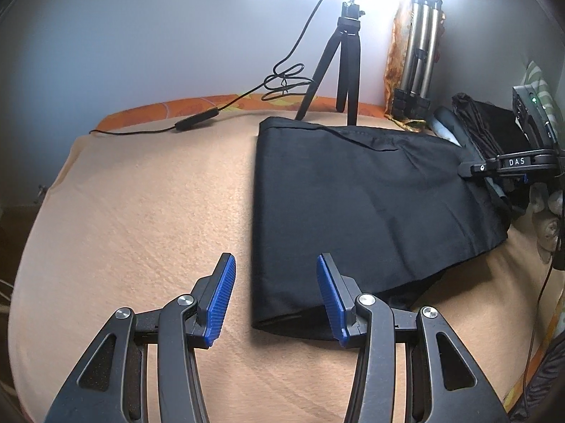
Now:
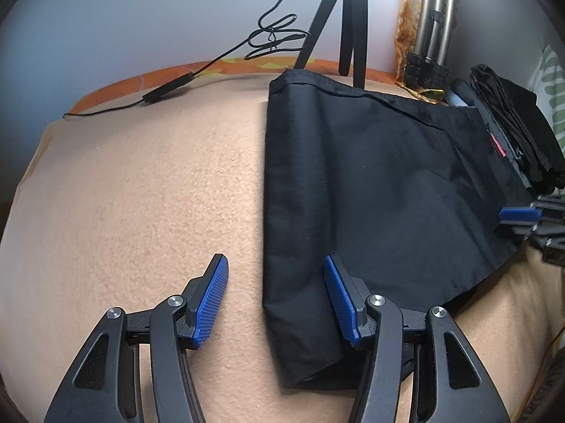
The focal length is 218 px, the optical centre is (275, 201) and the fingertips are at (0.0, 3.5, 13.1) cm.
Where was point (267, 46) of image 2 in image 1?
[280, 89]
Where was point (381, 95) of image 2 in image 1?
[359, 130]
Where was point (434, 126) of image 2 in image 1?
[411, 152]
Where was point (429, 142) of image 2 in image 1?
[407, 166]
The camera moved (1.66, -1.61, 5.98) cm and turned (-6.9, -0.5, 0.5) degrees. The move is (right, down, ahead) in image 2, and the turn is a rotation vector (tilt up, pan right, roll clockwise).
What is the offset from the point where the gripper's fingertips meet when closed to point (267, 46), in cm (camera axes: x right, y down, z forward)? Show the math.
Same point in image 1: (280, 89)
Lens distortion: too large to triangulate
Depth ≈ 20.4 cm
Right of the camera ≈ -0.9 cm
Down from the camera ≈ -17.8 cm
From the fingertips = (right, down, depth) − fingertips = (-0.9, -17.8, 20.4) − (0.0, 3.5, 13.1) = (-0.9, -21.3, 7.3) cm
Is that point where the fingertips would close? no
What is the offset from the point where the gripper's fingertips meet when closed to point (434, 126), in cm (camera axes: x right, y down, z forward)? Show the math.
Same point in image 1: (411, 152)
Lens distortion: too large to triangulate
Depth ≈ 19.4 cm
Right of the camera ≈ 18.6 cm
Down from the camera ≈ -8.8 cm
From the fingertips = (right, down, depth) − fingertips = (18.6, -8.8, 19.4) − (0.0, 3.5, 13.1) = (18.6, -12.3, 6.3) cm
Is that point where the fingertips would close? no
